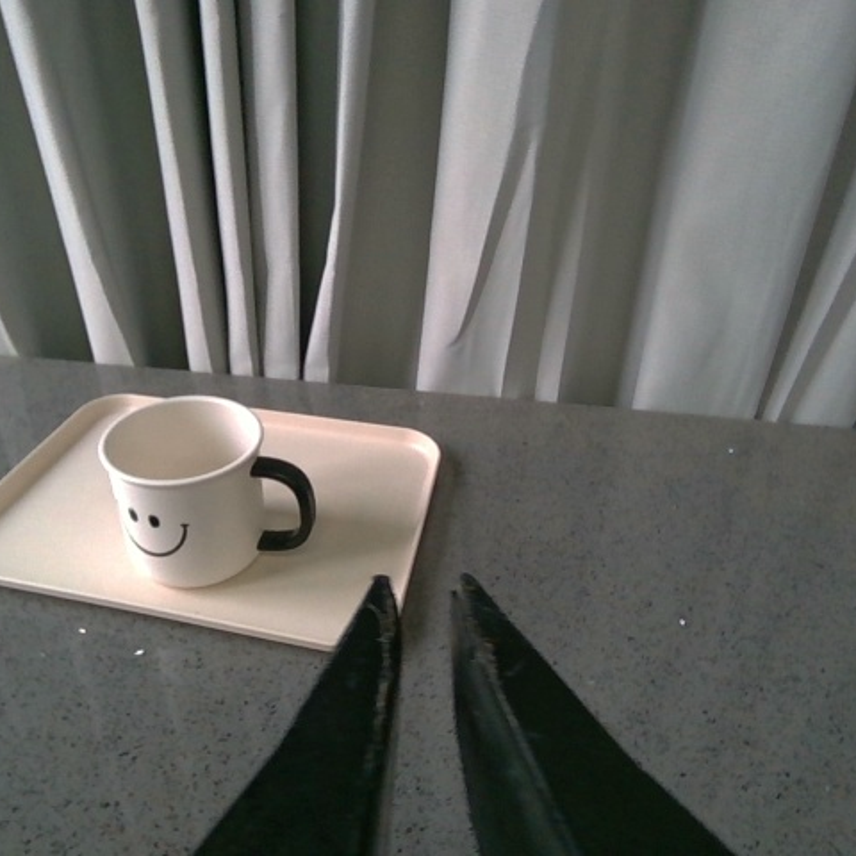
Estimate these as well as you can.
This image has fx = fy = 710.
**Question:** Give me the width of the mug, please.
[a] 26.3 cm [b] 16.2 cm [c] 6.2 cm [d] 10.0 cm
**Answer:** [d] 10.0 cm

